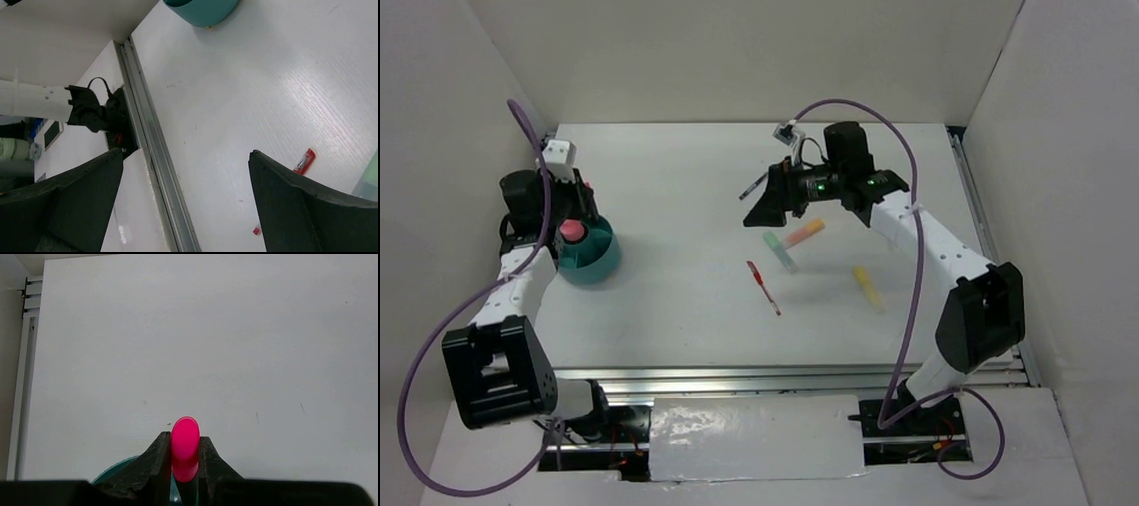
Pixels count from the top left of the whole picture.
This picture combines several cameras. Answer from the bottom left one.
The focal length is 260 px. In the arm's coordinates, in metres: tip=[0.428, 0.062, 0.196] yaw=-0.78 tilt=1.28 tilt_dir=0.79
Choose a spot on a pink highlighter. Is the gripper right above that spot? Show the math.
Pink highlighter: at (185, 448)
Going straight down, the gripper lands at: (185, 441)
Offset right in the image ≈ 0.000 m
Offset up in the image ≈ -0.008 m
Image right, in the arm's axes = (cos(yaw), sin(yaw)) = (cos(-0.78), sin(-0.78)) = (0.711, -0.703)
Image up, in the arm's axes = (-sin(yaw), cos(yaw)) = (0.703, 0.711)
Move = offset right · image right + offset up · image up = 0.000 · (0.711, -0.703) + (-0.008) · (0.703, 0.711) = (-0.006, -0.006) m
New position = tip + move = (0.428, 0.062) + (-0.006, -0.006) = (0.422, 0.056) m
Length of the move = √((-0.006)² + (-0.006)²) = 0.008 m
Lined up (within 0.02 m)? 0.008 < 0.02, so yes
